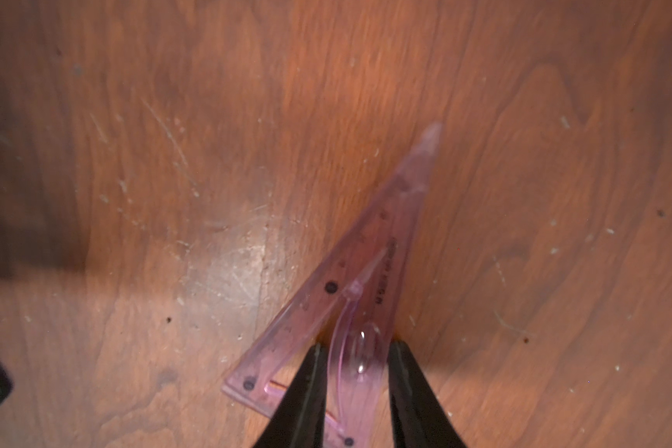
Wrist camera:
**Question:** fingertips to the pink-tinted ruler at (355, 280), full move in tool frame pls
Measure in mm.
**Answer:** Left: 3 millimeters, up: 29 millimeters, forward: 7 millimeters

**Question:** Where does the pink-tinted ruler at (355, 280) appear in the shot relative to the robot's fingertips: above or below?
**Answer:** Above

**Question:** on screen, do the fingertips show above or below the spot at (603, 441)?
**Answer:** Above

